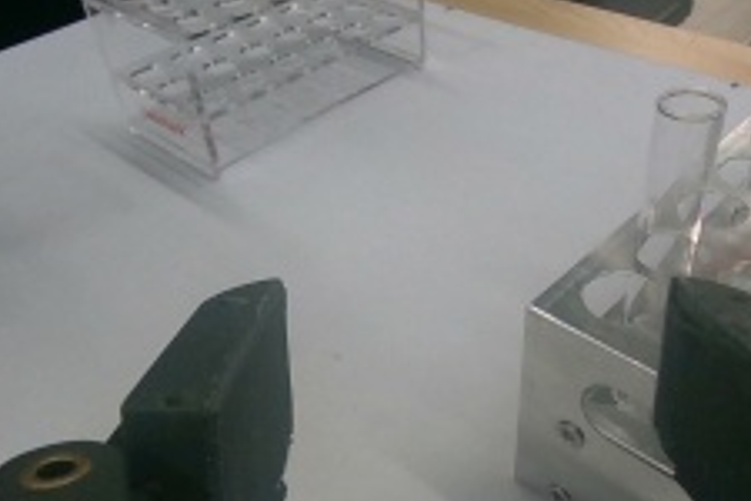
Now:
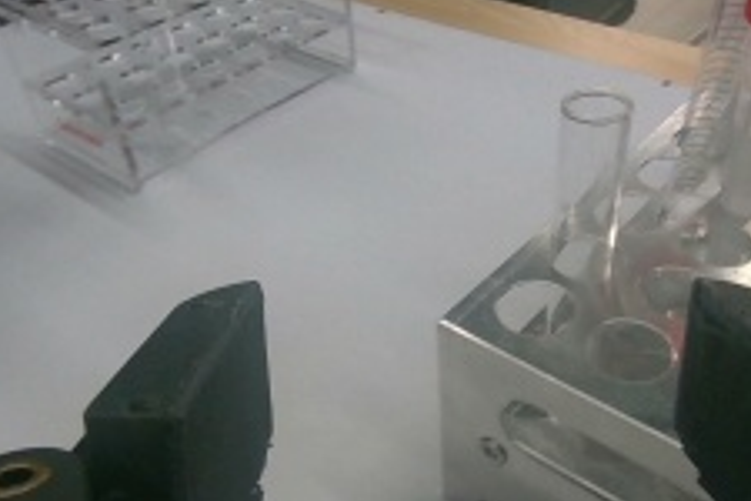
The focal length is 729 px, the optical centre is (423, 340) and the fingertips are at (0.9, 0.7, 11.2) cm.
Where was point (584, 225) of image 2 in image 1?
[666, 219]
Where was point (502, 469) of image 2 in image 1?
[578, 452]
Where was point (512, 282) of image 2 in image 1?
[596, 271]
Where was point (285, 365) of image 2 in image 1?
[360, 350]
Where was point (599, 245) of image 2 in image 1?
[680, 239]
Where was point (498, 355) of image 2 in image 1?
[586, 340]
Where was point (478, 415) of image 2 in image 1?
[559, 399]
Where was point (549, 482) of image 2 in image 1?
[625, 466]
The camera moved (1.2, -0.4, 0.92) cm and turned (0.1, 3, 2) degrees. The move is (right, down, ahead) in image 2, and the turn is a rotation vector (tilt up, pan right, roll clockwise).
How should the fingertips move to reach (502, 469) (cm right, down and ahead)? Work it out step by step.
In image 1: (578, 452)
Lens distortion: small
With the camera's turn undone = (578, 452) rotated by (-0.1, -3, -2) degrees = (542, 447)
Parallax in x = 542 - 502 = 40 px
Pixels from centre = 542 - 423 = 119 px
Depth = (focal length * move right - pixels from centre * move ahead) / parallax = (729 * 1.2 - 119 * 0.92) / 40 = (874.8 - 109.48) / 40 = 765.32 / 40 = 19.1 cm
Right of the camera = (x - centre x) * depth / focal length = (502 - 423) * 19.1 / 729 = 2.1 cm
Down from the camera = (y - centre y) * depth / focal length = (469 - 340) * 19.1 / 729 = 3.4 cm
From the fingertips = (right, down, depth) - fingertips = (2.1, 3.4, 19.1) - (0.9, 0.7, 11.2) = (1.2, 2.7, 7.9) cm
Between the fingers? no
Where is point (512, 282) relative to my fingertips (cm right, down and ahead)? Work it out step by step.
In image 1: (596, 271)
Lens distortion: small
With the camera's turn undone = (596, 271) rotated by (-0.1, -3, -2) degrees = (554, 268)
Parallax in x = 554 - 512 = 42 px
Pixels from centre = 554 - 423 = 131 px
Depth = (focal length * move right - pixels from centre * move ahead) / parallax = (729 * 1.2 - 131 * 0.92) / 42 = (874.8 - 120.52) / 42 = 754.28 / 42 = 18.0 cm
Right of the camera = (x - centre x) * depth / focal length = (512 - 423) * 18.0 / 729 = 2.2 cm
Down from the camera = (y - centre y) * depth / focal length = (282 - 340) * 18.0 / 729 = -1.4 cm
From the fingertips = (right, down, depth) - fingertips = (2.2, -1.4, 18.0) - (0.9, 0.7, 11.2) = (1.3, -2.1, 6.8) cm
Between the fingers? no
